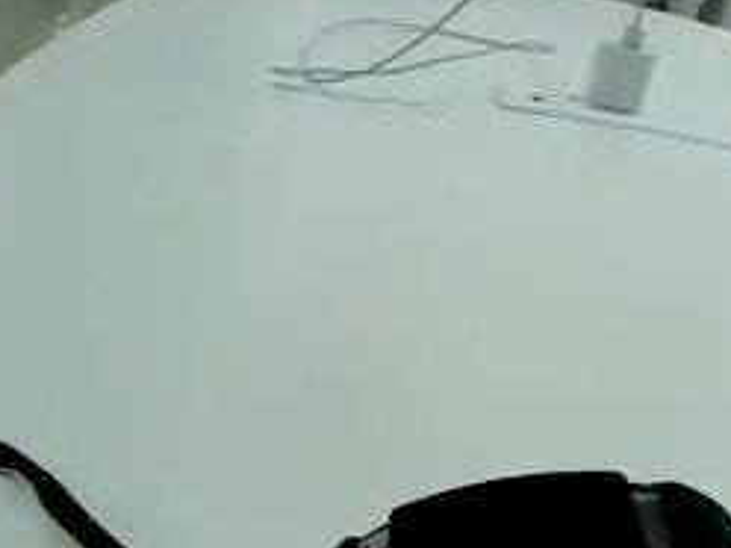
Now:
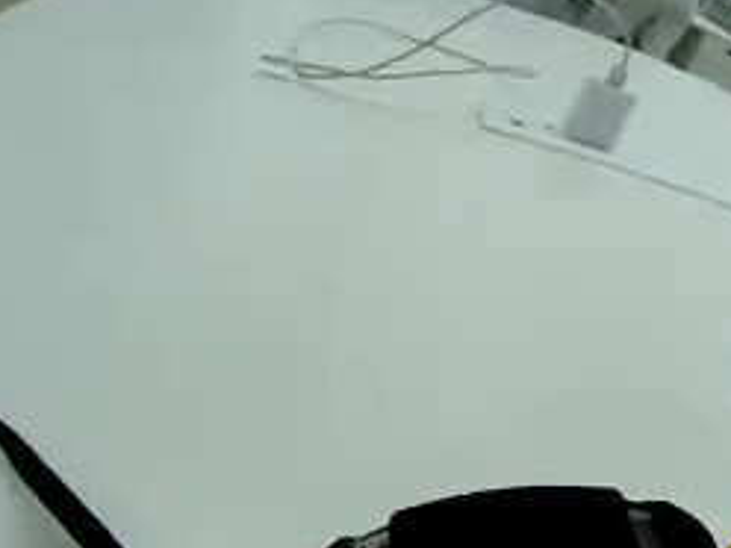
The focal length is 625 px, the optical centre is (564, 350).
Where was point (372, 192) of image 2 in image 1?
[388, 188]
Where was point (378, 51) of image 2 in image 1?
[387, 46]
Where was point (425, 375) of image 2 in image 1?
[448, 365]
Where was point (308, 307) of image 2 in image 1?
[326, 311]
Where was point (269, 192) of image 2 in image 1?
[284, 202]
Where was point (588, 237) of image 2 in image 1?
[615, 204]
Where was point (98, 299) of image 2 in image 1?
[120, 330]
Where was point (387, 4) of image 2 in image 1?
out of view
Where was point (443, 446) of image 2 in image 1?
[468, 435]
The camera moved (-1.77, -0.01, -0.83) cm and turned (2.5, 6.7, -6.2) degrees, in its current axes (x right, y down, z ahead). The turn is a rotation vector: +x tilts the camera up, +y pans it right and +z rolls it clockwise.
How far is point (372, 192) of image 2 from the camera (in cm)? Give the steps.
Match in image 1: (388, 188)
Lens distortion: too large to triangulate
Estimated depth ≈ 30.1 cm
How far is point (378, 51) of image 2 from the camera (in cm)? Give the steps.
Match in image 1: (387, 46)
Lens distortion: too large to triangulate
Estimated depth ≈ 48.0 cm
